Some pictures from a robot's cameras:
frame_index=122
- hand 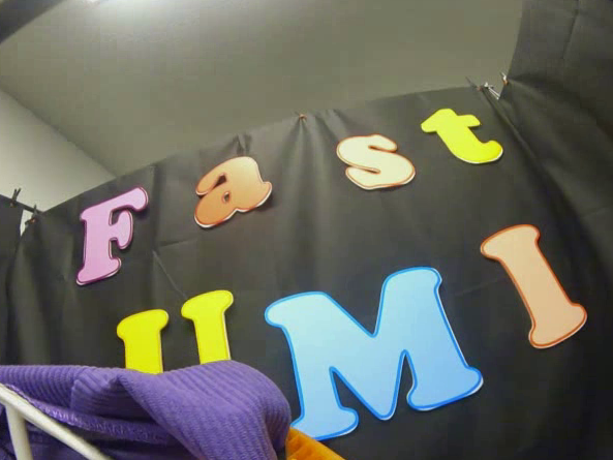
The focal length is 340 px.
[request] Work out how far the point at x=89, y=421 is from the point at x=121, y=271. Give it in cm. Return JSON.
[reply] {"value_cm": 77.7}
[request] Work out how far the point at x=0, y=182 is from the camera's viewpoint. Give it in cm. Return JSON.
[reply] {"value_cm": 135.6}
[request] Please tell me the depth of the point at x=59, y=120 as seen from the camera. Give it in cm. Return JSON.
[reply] {"value_cm": 183.3}
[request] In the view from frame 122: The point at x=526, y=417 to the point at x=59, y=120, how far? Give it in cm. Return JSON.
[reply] {"value_cm": 293.8}
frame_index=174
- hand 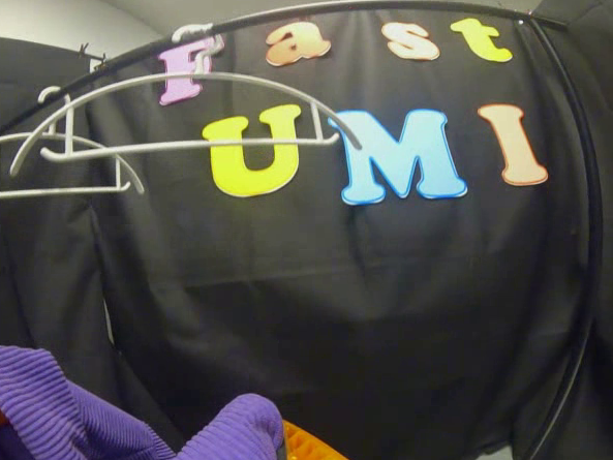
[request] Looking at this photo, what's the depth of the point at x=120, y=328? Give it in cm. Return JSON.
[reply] {"value_cm": 93.2}
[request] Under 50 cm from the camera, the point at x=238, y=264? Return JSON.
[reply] {"value": false}
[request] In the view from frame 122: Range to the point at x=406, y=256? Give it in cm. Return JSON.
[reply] {"value_cm": 62.4}
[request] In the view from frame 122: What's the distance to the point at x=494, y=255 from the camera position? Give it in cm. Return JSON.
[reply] {"value_cm": 57.5}
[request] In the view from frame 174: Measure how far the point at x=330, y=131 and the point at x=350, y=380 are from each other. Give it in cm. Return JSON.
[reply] {"value_cm": 76.8}
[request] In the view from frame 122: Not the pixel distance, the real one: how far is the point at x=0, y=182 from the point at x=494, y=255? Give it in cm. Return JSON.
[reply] {"value_cm": 238.4}
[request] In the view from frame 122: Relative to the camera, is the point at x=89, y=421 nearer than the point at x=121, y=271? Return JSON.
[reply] {"value": true}
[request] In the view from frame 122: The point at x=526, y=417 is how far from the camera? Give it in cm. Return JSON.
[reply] {"value_cm": 38.3}
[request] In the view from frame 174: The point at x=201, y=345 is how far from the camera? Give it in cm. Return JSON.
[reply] {"value_cm": 85.7}
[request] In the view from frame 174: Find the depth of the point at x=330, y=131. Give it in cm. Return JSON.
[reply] {"value_cm": 88.6}
